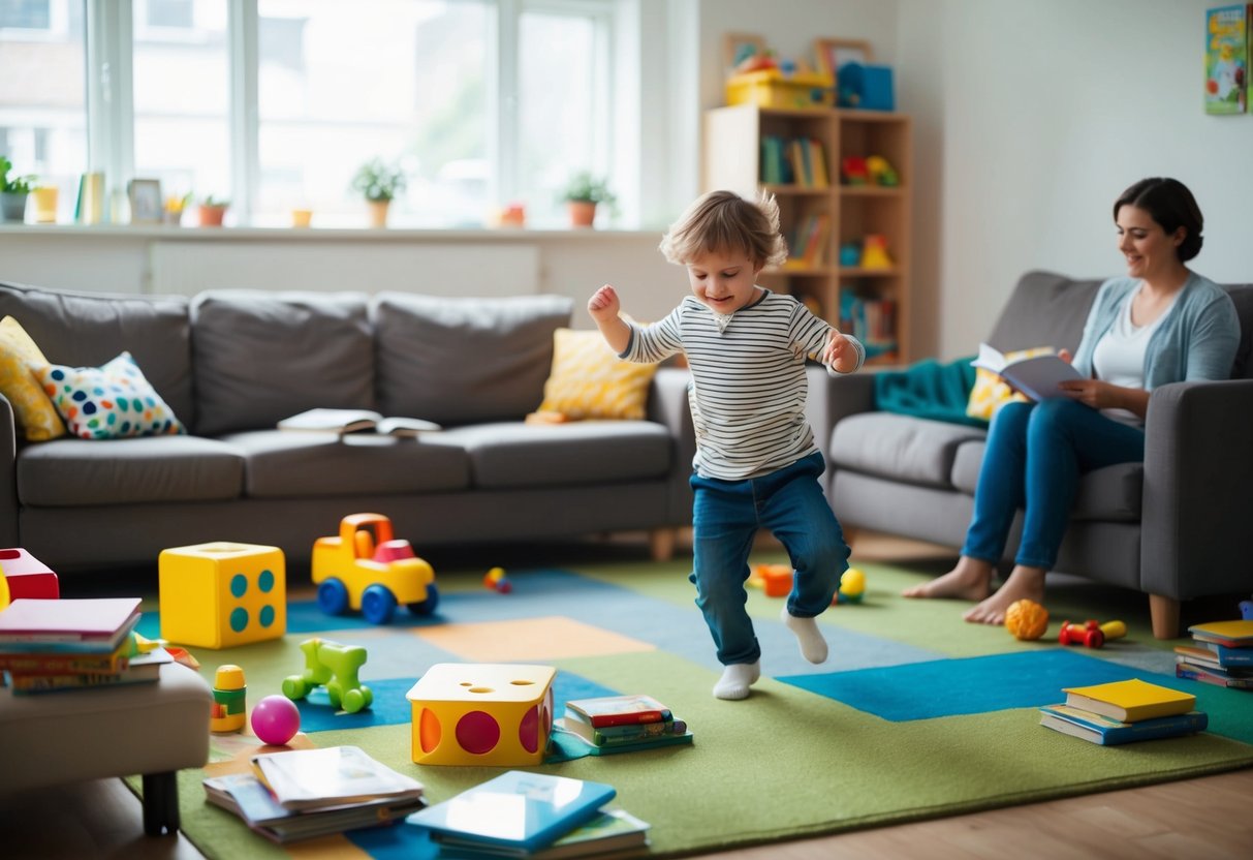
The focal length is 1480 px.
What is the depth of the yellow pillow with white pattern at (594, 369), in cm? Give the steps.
Edge pixels: (549, 373), (655, 373)
Real size: about 33.7 cm
Size in the image = 655 - 549 = 106 px
Distance from the camera = focal length * real size / size in the image = 1480 * 33.7 / 106 = 470.5 cm
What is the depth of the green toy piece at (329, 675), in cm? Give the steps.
Edge pixels: (282, 690), (371, 690)
Real size: about 17.1 cm
Size in the image = 371 - 282 = 89 px
Distance from the camera = focal length * real size / size in the image = 1480 * 17.1 / 89 = 284.4 cm
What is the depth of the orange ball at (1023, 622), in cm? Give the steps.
Edge pixels: (1003, 620), (1048, 620)
Real size: about 10.5 cm
Size in the image = 1048 - 1003 = 45 px
Distance from the camera = focal length * real size / size in the image = 1480 * 10.5 / 45 = 345.3 cm
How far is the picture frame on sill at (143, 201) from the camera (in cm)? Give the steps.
Edge pixels: (145, 178), (145, 224)
Real size: about 15.5 cm
Size in the image = 224 - 178 = 46 px
Distance from the camera = focal length * real size / size in the image = 1480 * 15.5 / 46 = 498.7 cm
